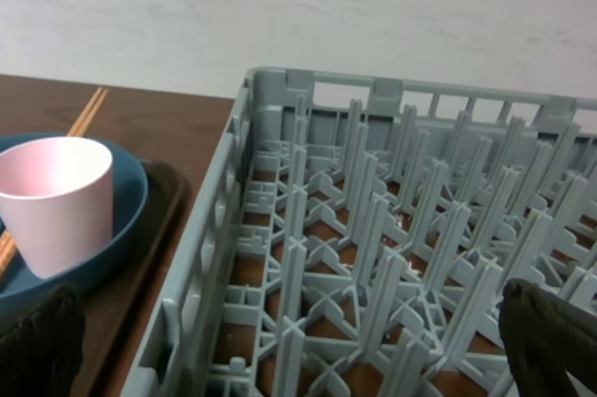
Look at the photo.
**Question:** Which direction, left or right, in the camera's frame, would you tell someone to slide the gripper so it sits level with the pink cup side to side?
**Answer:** left

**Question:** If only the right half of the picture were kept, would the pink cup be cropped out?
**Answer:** yes

